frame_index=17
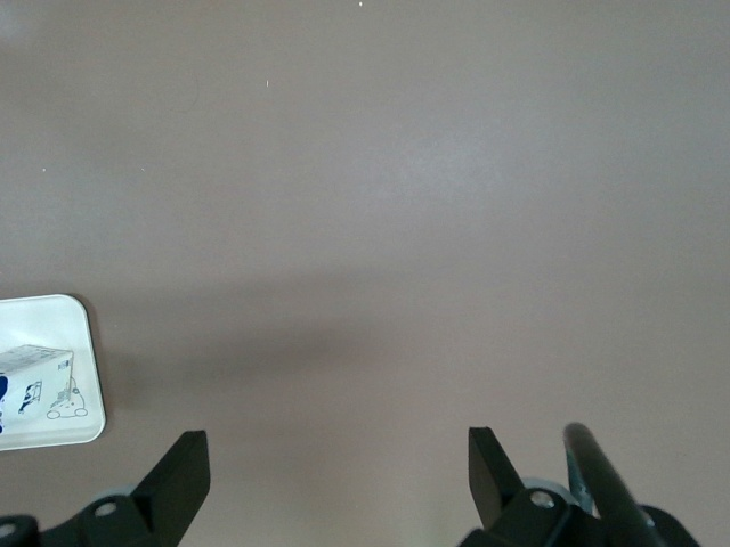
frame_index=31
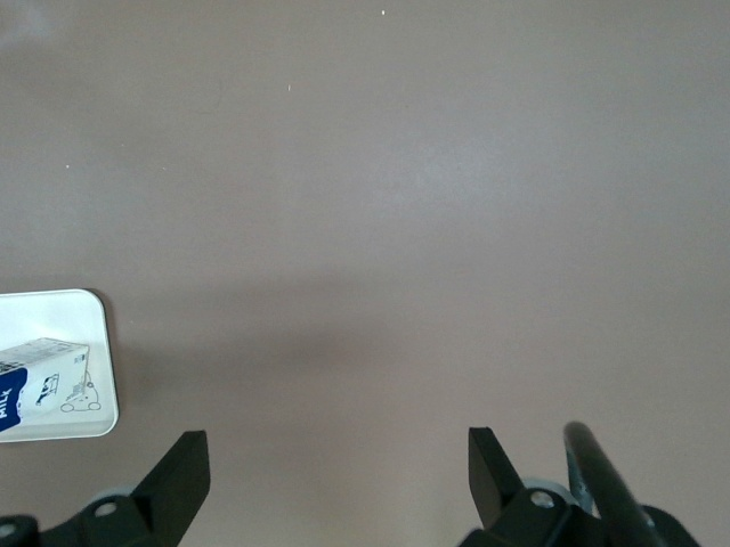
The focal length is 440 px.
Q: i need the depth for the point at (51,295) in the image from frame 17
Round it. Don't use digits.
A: twenty-four inches
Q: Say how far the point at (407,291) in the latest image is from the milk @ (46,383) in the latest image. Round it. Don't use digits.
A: nineteen inches
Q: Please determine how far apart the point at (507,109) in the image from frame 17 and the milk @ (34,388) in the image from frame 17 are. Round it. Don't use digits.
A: twenty-eight inches
